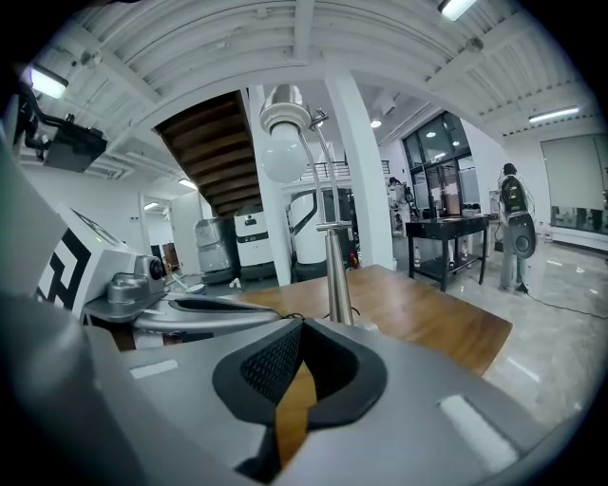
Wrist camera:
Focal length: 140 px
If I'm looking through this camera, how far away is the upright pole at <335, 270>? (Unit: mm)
219
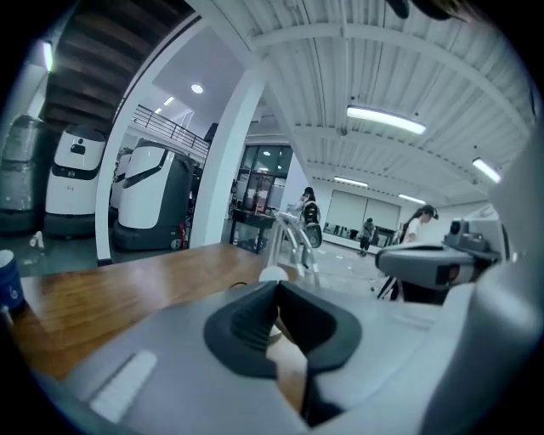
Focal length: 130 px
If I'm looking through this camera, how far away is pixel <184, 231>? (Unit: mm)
1236
